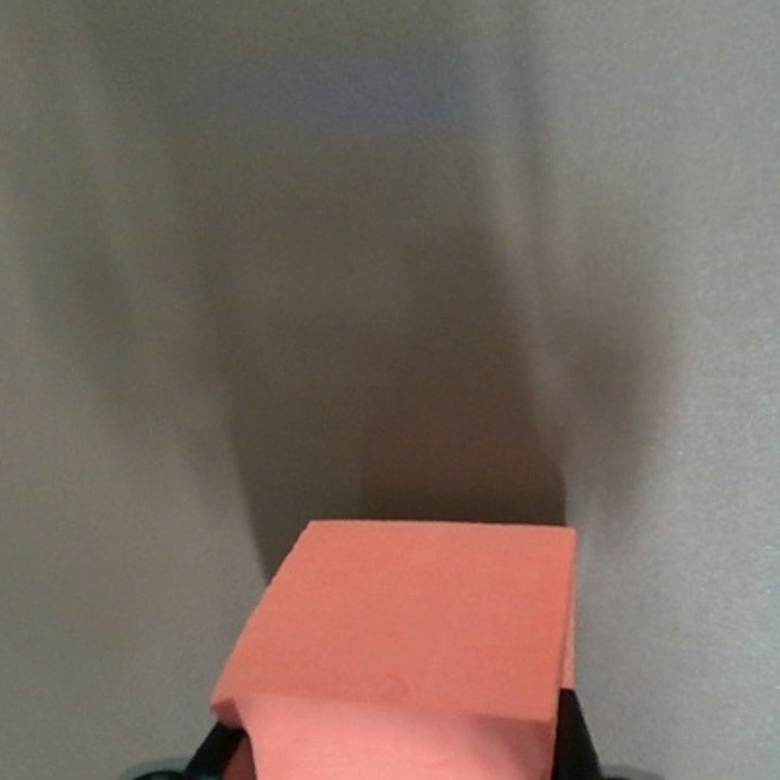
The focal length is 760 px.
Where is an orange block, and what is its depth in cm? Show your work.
Position in the image: (399, 664)
Opposite edges: (218, 714), (556, 728)
Size in pixels = √((556 - 218)² + (728 - 714)²) = 338 px
True size ≈ 5.8 cm
Distance = focal length · true size / size in pixels = 760 · 5.8 / 338 = 13.0 cm
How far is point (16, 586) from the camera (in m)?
0.217
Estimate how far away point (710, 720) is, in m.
0.187
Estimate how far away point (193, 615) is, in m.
0.208
